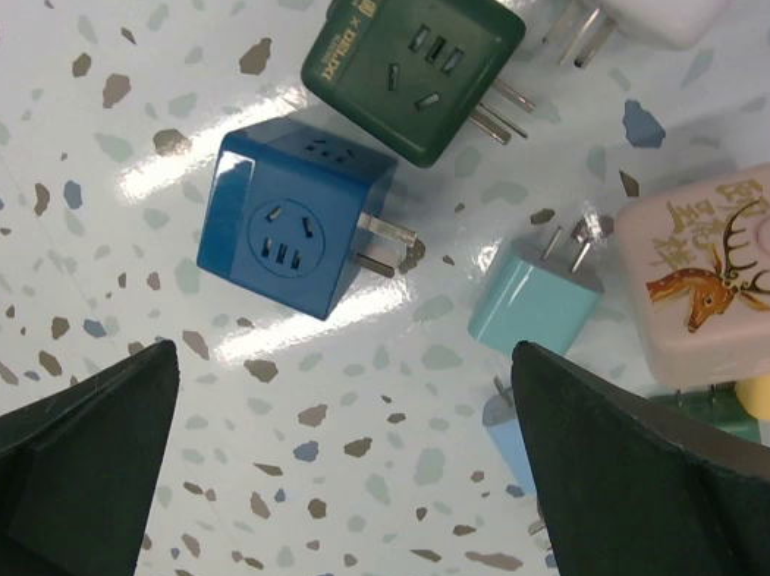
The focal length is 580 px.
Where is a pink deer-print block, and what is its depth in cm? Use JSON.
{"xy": [719, 273], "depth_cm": 17.8}
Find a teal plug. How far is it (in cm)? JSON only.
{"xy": [536, 293], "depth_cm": 23.5}
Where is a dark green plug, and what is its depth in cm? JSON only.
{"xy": [411, 44], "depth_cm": 18.3}
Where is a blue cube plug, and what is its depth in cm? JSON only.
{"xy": [294, 220], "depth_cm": 21.5}
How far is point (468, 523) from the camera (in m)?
0.32
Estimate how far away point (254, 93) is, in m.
0.26
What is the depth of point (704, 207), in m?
0.19
